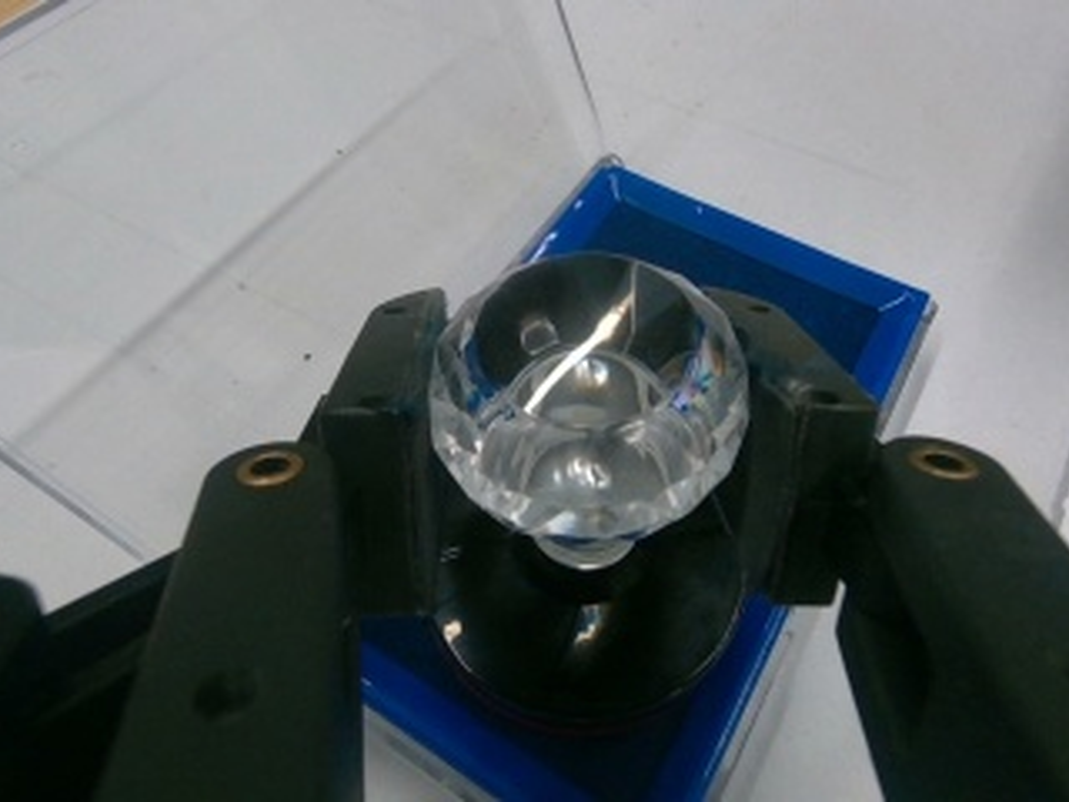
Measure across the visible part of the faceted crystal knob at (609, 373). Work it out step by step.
Real size ≈ 3.7 cm
Opposite edges: (480, 503), (693, 290)
Apparent size = sqrt((693 - 480)^2 + (503 - 290)^2) = 301 px
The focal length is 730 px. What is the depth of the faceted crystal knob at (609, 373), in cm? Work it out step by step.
Distance from the camera = focal length * real size / apparent size = 730 * 3.7 / 301 = 9.0 cm
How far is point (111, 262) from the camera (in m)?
0.191
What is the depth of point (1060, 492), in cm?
15.2
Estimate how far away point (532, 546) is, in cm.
10.0
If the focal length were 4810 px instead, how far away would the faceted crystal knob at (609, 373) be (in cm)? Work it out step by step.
Distance from the camera = focal length * real size / apparent size = 4810 * 3.7 / 301 = 59.1 cm
